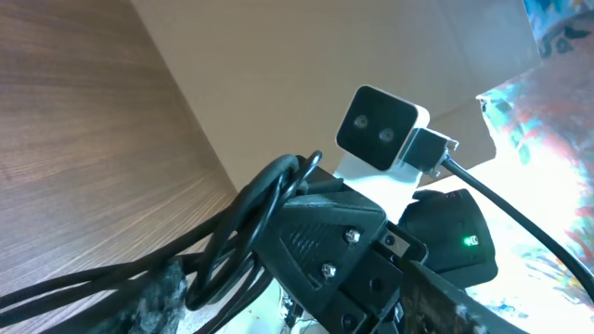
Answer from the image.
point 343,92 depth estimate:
74.0 cm
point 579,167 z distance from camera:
202.4 cm
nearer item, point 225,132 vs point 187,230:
point 187,230
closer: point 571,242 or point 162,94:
point 162,94
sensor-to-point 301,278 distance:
14.0 cm
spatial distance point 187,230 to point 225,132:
30.7 cm
